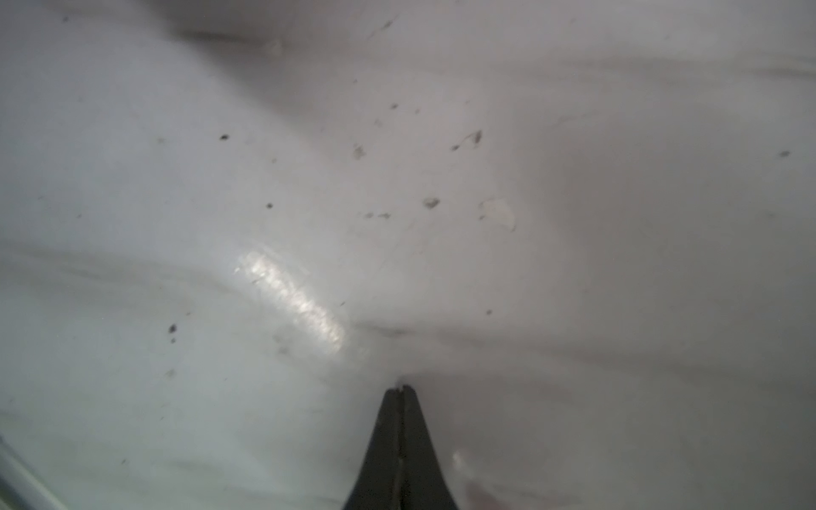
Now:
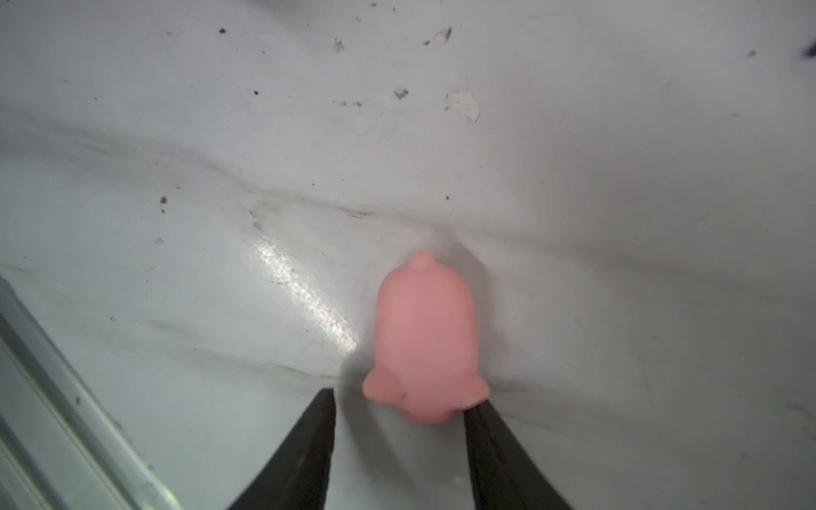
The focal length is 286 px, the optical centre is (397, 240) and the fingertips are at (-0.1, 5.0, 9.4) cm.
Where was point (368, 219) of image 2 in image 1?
[405, 338]
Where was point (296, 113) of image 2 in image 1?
[316, 227]
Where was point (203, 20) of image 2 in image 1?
[202, 124]
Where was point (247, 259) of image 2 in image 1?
[275, 387]
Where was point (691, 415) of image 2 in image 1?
out of view
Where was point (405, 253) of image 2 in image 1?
[447, 372]
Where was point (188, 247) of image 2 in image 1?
[205, 378]
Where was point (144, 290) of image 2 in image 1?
[158, 428]
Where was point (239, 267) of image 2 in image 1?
[267, 397]
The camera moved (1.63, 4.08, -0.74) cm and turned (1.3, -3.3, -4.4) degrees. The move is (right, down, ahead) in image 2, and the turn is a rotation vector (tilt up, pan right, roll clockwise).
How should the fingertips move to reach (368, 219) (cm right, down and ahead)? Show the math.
In image 1: (405, 338)
Lens distortion: small
Without the rotation = (405, 338) rotated by (-1.3, 3.3, 4.4) degrees = (414, 347)
Shift in y = 347 − 219 = 128 px
Pixels from centre = 347 − 240 = 107 px
Depth = (focal length × move down − pixels from centre × move ahead) / shift = (286 × 4.08 − 107 × (-0.74)) / 128 = (1166.88 − (-79.18)) / 128 = 1246.06 / 128 = 9.7 cm
Right of the camera = (x − centre x) × depth / focal length = (368 − 397) × 9.7 / 286 = -1.0 cm
Down from the camera = (y − centre y) × depth / focal length = (219 − 240) × 9.7 / 286 = -0.7 cm
Offset = (right, down, depth) − fingertips = (-1.0, -0.7, 9.7) − (-0.1, 5.0, 9.4) = (-0.9, -5.7, 0.3) cm
Would the fingertips close on that exact spot? no
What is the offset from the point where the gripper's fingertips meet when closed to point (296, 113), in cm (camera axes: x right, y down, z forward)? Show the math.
In image 1: (316, 227)
Lens distortion: small
Without the rotation = (316, 227) rotated by (-1.3, 3.3, 4.4) degrees = (335, 228)
Shift in y = 228 − 113 = 115 px
Pixels from centre = 228 − 240 = -12 px
Depth = (focal length × move down − pixels from centre × move ahead) / shift = (286 × 4.08 − (-12) × (-0.74)) / 115 = (1166.88 − 8.88) / 115 = 1158 / 115 = 10.1 cm
Right of the camera ≈ -3.6 cm
Down from the camera ≈ -4.2 cm
Offset = (right, down, depth) − fingertips = (-3.6, -4.2, 10.1) − (-0.1, 5.0, 9.4) = (-3.5, -9.2, 0.7) cm
Would the fingertips close on that exact spot? no
